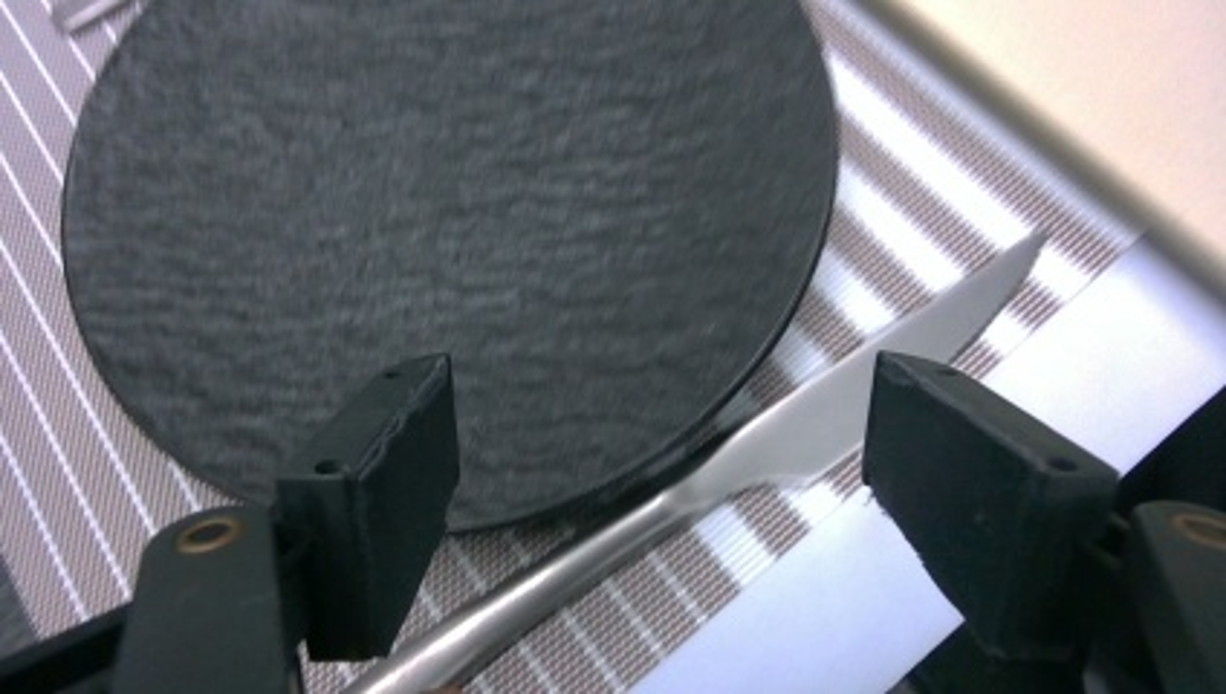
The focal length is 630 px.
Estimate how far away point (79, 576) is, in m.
0.179
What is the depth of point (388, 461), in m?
0.074
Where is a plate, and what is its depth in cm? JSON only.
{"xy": [449, 218], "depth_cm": 17.8}
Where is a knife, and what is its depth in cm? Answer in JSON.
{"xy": [753, 446], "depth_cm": 16.8}
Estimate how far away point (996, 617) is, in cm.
7.1
